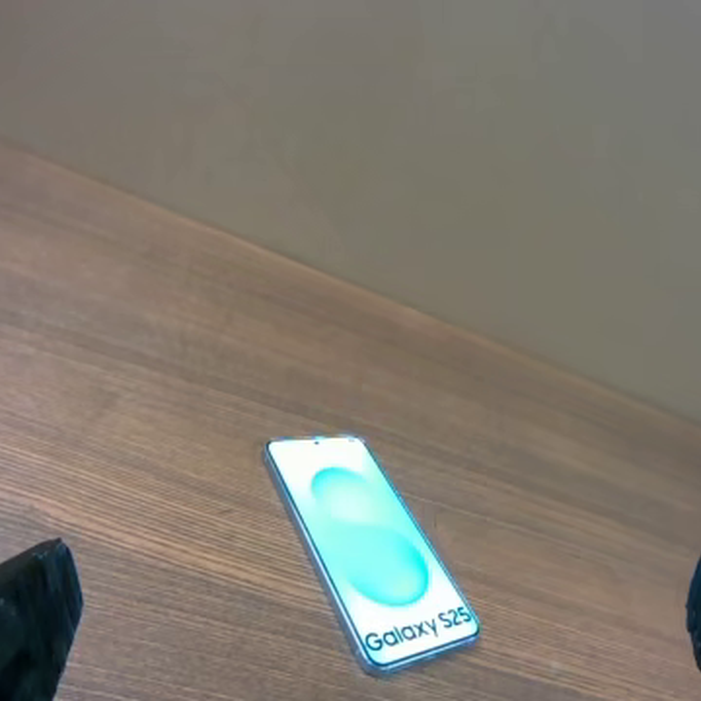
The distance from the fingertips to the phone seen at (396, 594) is 9.5 inches.
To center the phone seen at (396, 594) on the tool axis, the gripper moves 0.1 inches right and 7.0 inches down.
